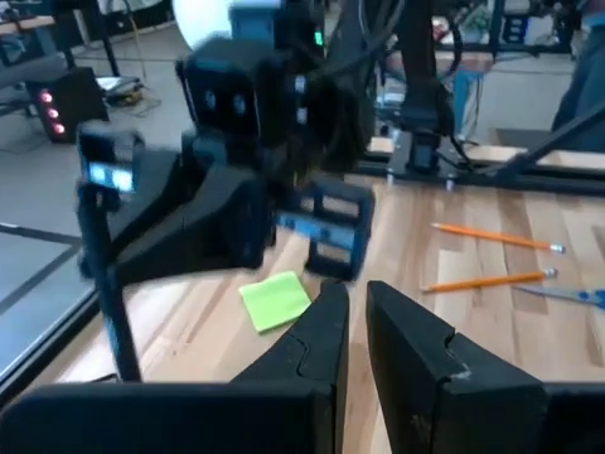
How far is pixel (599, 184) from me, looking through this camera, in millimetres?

673mm

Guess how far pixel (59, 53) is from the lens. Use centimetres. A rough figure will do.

359cm

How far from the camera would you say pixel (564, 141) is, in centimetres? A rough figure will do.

64cm

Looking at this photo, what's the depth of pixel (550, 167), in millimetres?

722mm

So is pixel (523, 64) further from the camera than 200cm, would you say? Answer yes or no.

yes

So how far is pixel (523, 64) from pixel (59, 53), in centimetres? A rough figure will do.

426cm

